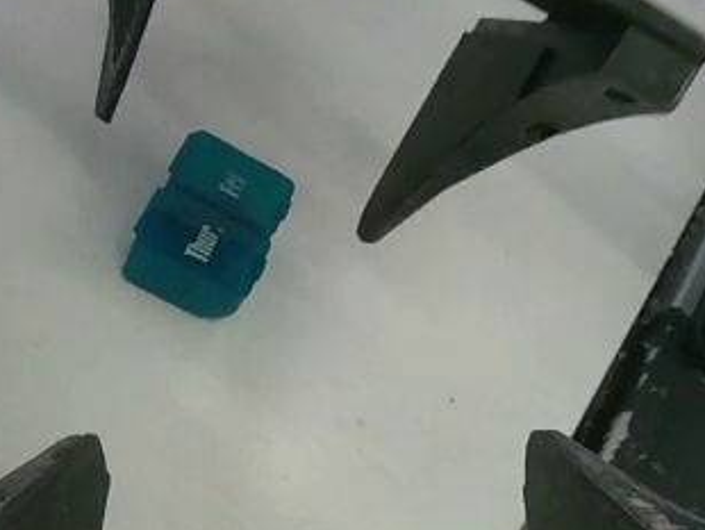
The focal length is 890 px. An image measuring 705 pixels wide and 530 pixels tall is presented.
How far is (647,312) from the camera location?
0.401 meters

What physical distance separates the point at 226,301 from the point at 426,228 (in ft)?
0.371

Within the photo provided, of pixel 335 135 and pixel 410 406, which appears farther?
pixel 335 135

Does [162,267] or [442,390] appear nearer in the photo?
[162,267]

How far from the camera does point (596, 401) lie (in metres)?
0.350

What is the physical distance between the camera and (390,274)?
1.095 feet

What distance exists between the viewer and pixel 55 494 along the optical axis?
11.7 cm

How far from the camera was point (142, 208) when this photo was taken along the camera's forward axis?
29.8cm

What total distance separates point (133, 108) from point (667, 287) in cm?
25.4

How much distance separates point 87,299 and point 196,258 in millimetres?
36

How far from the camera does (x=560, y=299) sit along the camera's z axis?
1.222 feet

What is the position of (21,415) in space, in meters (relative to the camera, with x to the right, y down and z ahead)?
(-0.090, 0.041, 0.237)

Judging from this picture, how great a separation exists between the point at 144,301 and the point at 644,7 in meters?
0.166

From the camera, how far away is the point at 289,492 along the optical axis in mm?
262

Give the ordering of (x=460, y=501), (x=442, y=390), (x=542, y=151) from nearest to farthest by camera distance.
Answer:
(x=460, y=501)
(x=442, y=390)
(x=542, y=151)

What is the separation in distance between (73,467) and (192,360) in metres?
0.148

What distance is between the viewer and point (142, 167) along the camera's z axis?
0.308 metres

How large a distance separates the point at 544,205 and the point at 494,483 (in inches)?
5.90

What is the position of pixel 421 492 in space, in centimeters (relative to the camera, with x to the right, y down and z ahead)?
(2.2, 7.4, 28.4)

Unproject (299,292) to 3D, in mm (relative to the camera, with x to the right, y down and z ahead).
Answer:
(-19, 10, 308)

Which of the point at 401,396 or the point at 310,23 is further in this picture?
the point at 310,23

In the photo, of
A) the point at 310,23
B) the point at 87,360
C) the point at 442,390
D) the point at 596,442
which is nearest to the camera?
the point at 87,360

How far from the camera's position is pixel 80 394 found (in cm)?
24.9
